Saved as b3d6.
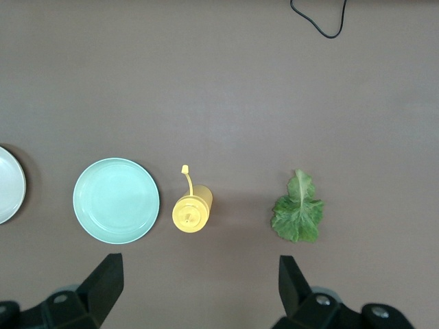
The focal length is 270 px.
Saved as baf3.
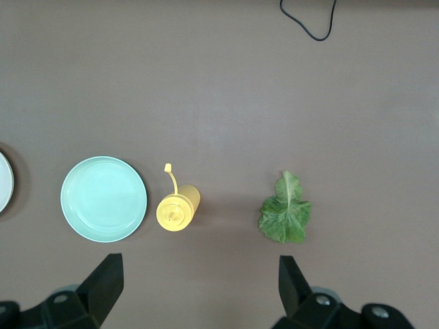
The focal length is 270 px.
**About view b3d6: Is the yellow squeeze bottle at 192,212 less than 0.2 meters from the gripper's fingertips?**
no

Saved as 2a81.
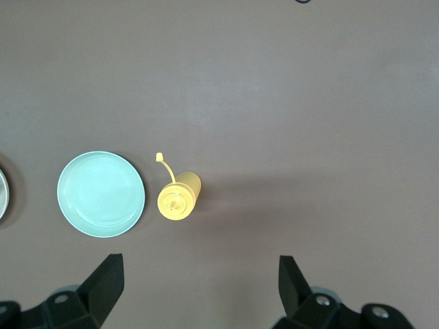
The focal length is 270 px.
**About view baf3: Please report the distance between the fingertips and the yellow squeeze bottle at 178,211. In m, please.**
~0.293 meters

